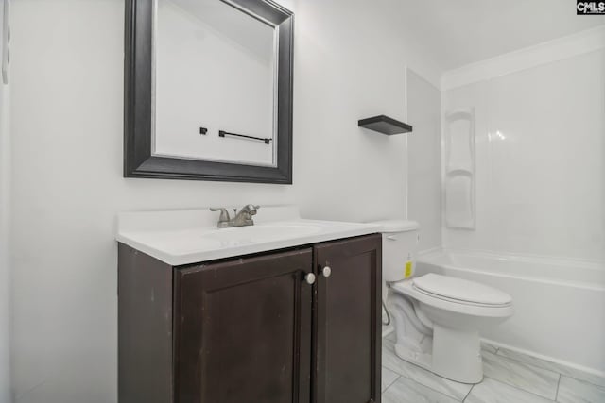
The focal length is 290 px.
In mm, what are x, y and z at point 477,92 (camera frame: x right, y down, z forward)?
(1657, -1027, 2770)

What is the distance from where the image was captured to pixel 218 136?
4.00 feet

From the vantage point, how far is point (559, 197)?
2352 mm

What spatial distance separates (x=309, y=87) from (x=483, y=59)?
6.83ft

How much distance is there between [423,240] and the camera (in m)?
2.61

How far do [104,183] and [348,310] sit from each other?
3.01 ft

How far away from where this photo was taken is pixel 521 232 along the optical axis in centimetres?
253

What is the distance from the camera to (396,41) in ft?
7.38

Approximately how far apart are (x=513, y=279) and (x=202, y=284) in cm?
223

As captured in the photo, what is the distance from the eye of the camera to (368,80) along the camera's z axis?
2000 mm

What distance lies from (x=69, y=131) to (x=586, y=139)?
3225 millimetres

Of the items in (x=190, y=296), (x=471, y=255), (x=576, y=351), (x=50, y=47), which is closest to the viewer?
(x=190, y=296)

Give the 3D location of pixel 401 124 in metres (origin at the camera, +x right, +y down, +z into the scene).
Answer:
(0.64, -0.50, 1.91)

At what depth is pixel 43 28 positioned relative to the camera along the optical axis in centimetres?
84

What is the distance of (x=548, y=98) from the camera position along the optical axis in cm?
243

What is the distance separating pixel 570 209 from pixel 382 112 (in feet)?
5.54

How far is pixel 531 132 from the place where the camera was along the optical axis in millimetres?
2494

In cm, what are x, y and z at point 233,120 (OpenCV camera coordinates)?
(-30, -35, 128)

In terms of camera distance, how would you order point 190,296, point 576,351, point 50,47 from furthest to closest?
point 576,351 → point 50,47 → point 190,296

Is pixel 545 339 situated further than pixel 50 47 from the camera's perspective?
Yes

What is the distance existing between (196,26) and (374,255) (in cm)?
114

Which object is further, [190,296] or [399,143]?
[399,143]

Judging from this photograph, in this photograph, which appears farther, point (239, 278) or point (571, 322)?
point (571, 322)
